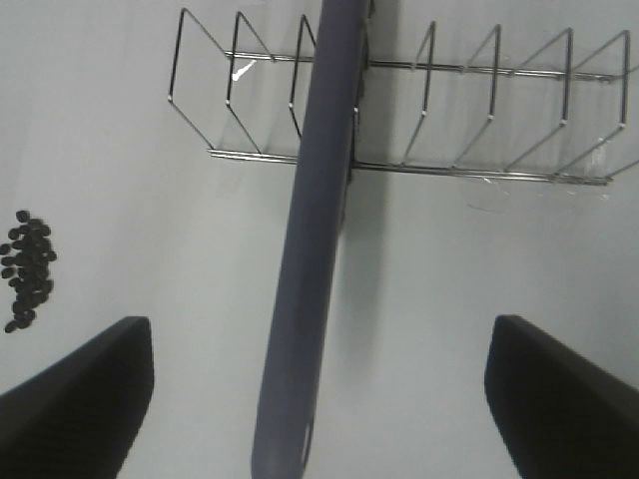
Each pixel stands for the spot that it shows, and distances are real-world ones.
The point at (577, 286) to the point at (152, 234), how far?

The distance is about 322 mm.

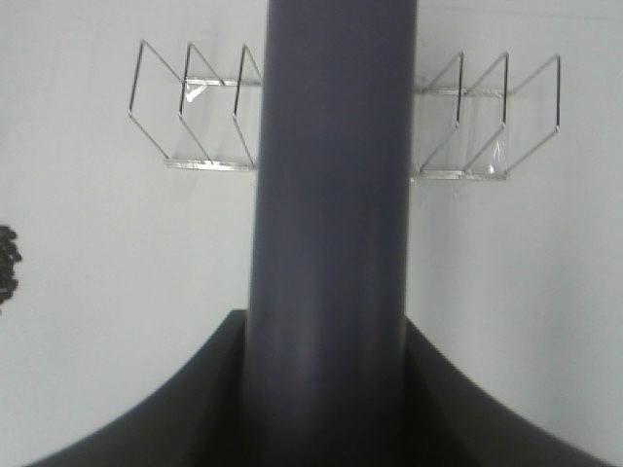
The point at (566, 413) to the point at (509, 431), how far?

The distance is about 394 mm.

